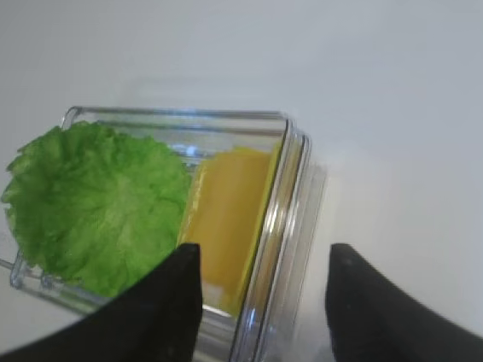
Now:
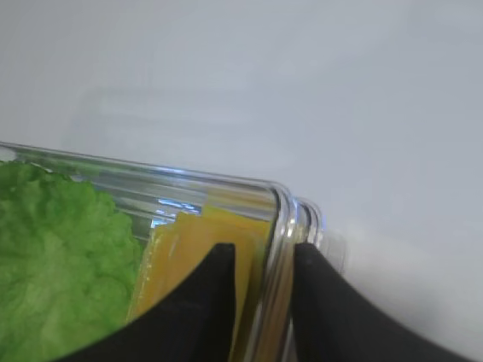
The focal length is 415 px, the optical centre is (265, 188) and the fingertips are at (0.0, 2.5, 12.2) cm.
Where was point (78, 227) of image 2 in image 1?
[143, 168]
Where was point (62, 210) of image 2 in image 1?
[129, 158]
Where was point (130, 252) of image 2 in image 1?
[181, 182]
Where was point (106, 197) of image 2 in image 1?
[162, 147]
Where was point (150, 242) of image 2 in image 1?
[197, 172]
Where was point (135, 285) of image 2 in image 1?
[186, 203]
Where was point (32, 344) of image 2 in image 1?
[111, 248]
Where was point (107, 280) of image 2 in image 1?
[165, 202]
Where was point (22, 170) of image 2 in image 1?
[101, 129]
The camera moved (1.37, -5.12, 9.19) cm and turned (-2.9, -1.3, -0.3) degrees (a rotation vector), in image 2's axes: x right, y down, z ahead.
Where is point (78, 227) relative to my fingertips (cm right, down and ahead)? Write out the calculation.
In image 1: (143, 168)
Lens distortion: small
Without the rotation = (143, 168) rotated by (2.9, 1.3, 0.3) degrees = (153, 146)
Shift in y = 146 − 227 = -81 px
Pixels from centre = 146 − 188 = -42 px
Depth = (focal length × move down − pixels from centre × move ahead) ÷ shift = (415 × (-5.12) − (-42) × 9.19) ÷ (-81) = (-2124.8 − (-385.98)) ÷ (-81) = -1738.82 ÷ (-81) = 21.5 cm
Right of the camera = (x − centre x) × depth ÷ focal length = (78 − 265) × 21.5 ÷ 415 = -9.7 cm
Down from the camera = (y − centre y) × depth ÷ focal length = (227 − 188) × 21.5 ÷ 415 = 2.0 cm
From the fingertips = (right, down, depth) − fingertips = (-9.7, 2.0, 21.5) − (0.0, 2.5, 12.2) = (-9.7, -0.5, 9.3) cm
Is that point where the fingertips would close? no
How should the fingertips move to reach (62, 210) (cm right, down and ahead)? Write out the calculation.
In image 1: (129, 158)
Lens distortion: small
Without the rotation = (129, 158) rotated by (2.9, 1.3, 0.3) degrees = (139, 136)
Shift in x = 139 − 62 = 77 px
Pixels from centre = 139 − 265 = -126 px
Depth = (focal length × move right − pixels from centre × move ahead) ÷ shift = (415 × 1.37 − (-126) × 9.19) ÷ 77 = (568.55 − (-1157.94)) ÷ 77 = 1726.49 ÷ 77 = 22.4 cm
Right of the camera = (x − centre x) × depth ÷ focal length = (62 − 265) × 22.4 ÷ 415 = -11.0 cm
Down from the camera = (y − centre y) × depth ÷ focal length = (210 − 188) × 22.4 ÷ 415 = 1.2 cm
From the fingertips = (right, down, depth) − fingertips = (-11.0, 1.2, 22.4) − (0.0, 2.5, 12.2) = (-11.0, -1.3, 10.2) cm
Is that point where the fingertips would close? no
